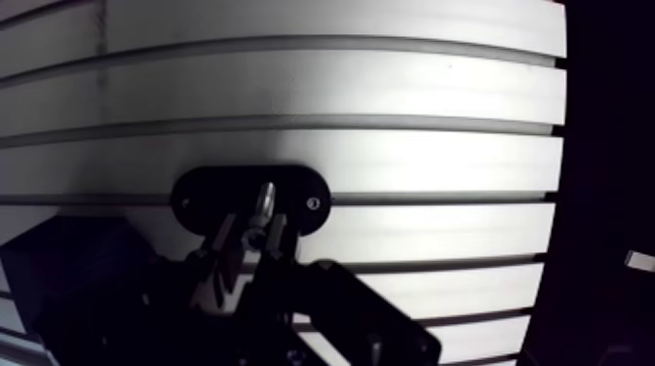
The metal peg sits 0.18 meters from the camera.
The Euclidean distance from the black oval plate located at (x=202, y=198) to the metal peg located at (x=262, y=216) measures 0.06 meters.
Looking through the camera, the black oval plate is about 0.23 meters away.
